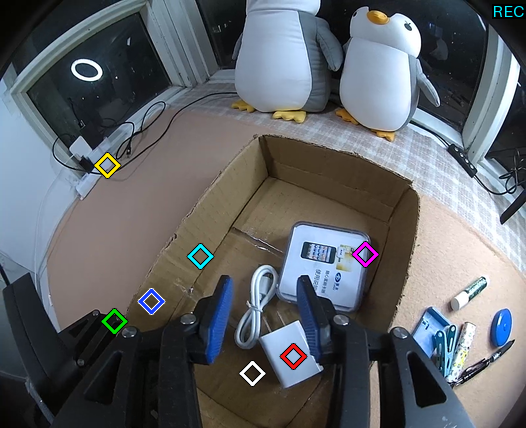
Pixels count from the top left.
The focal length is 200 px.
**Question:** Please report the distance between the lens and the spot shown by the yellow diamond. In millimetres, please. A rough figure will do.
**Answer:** About 357 mm from the camera.

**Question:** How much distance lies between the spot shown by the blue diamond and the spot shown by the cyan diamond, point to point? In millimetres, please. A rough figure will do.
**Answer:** About 67 mm, straight-line.

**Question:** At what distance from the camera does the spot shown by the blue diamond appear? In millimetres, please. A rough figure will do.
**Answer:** That's 154 mm.

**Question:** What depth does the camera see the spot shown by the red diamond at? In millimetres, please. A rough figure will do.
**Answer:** Around 129 mm.

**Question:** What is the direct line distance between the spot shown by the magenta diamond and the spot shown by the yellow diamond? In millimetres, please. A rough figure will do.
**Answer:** Roughly 527 mm in a straight line.

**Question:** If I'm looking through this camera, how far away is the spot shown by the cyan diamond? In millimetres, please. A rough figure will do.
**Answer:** It's roughly 194 mm from the lens.

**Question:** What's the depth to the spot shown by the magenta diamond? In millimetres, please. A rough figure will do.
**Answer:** About 150 mm.

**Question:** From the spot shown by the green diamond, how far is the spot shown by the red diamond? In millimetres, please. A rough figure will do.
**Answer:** Straight line: 157 mm.

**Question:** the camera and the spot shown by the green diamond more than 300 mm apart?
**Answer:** no

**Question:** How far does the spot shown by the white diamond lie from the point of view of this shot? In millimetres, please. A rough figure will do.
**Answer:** About 147 mm.

